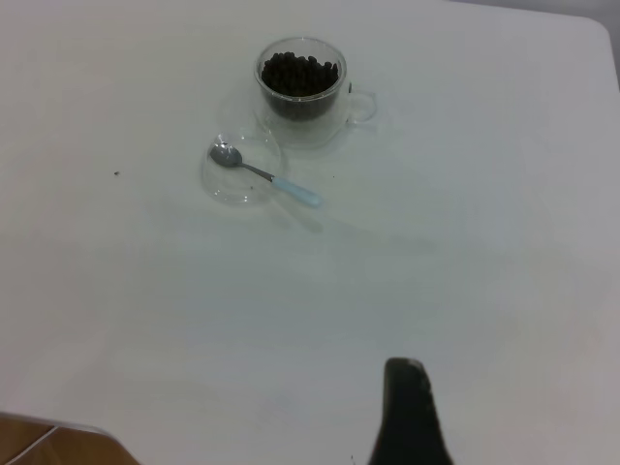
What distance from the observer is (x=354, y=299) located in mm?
512

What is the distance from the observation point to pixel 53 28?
691 mm

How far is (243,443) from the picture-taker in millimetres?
447

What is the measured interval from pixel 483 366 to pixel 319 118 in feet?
0.90

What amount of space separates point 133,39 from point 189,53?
0.231ft

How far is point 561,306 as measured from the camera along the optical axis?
1.676 feet

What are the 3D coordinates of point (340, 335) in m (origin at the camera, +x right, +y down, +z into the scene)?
(0.030, 0.082, 0.493)

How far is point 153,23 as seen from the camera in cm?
69.8

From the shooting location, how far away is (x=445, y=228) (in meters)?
0.55

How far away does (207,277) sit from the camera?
1.709 feet

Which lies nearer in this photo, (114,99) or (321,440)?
(321,440)

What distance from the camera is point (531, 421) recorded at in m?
0.46

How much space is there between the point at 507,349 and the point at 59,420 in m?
0.36

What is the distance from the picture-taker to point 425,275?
0.53m

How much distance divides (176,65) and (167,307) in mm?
299

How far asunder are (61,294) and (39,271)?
0.106 ft

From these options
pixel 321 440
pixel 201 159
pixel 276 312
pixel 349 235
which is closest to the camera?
pixel 321 440

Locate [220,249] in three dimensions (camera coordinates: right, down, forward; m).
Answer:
(-0.077, 0.011, 0.536)

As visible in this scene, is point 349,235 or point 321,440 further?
point 349,235

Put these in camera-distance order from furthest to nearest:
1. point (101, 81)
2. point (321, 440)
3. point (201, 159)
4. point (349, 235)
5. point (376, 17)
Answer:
point (376, 17) → point (101, 81) → point (201, 159) → point (349, 235) → point (321, 440)

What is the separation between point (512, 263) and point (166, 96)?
1.289 feet

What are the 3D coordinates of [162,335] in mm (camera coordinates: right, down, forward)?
(-119, 81, 492)

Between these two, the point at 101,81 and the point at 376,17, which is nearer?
the point at 101,81
